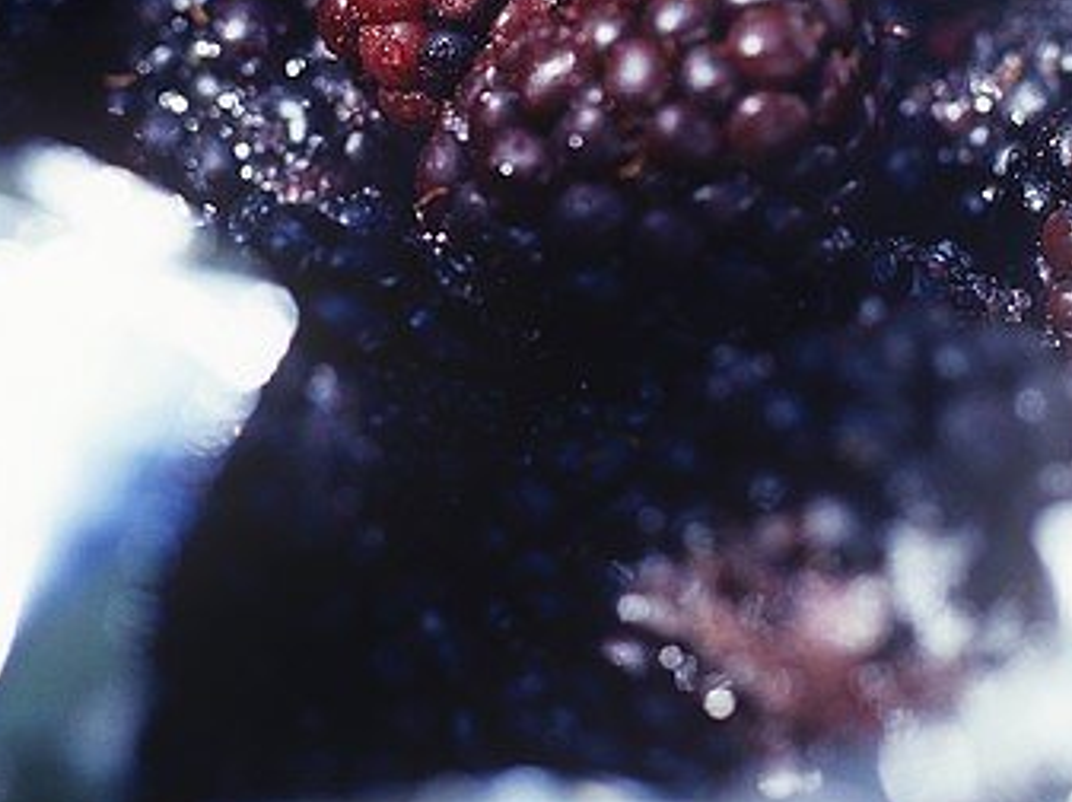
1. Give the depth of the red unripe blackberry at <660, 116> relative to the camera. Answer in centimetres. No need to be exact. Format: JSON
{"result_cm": 18}
